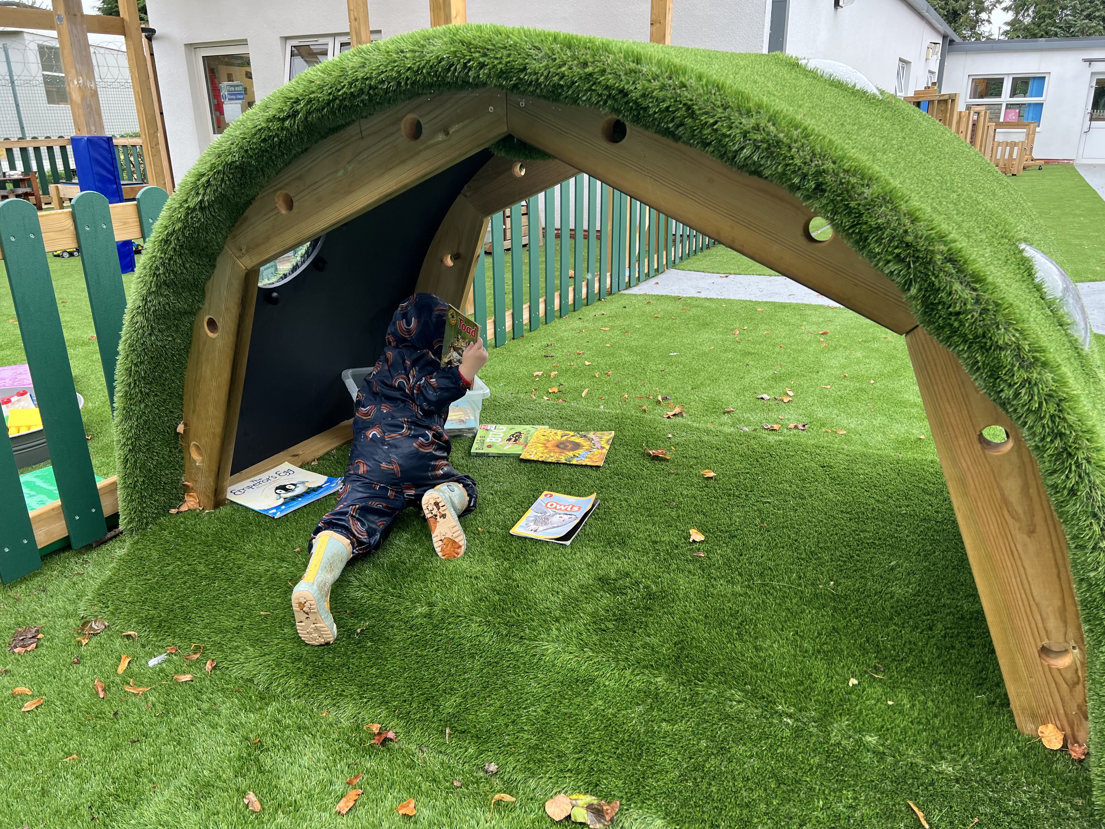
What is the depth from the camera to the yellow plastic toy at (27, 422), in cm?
331.1
